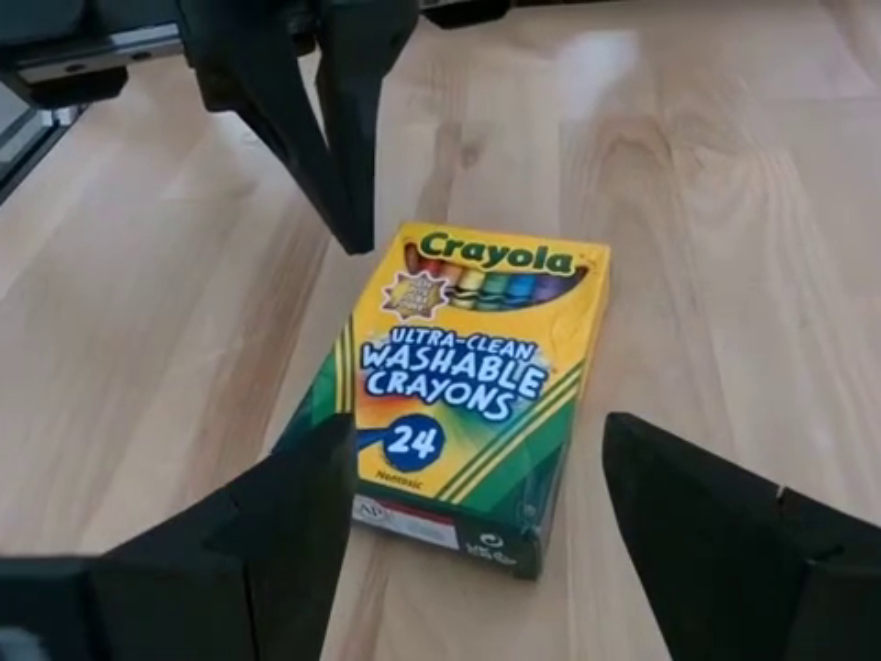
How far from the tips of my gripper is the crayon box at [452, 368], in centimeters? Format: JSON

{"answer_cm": 5.8}

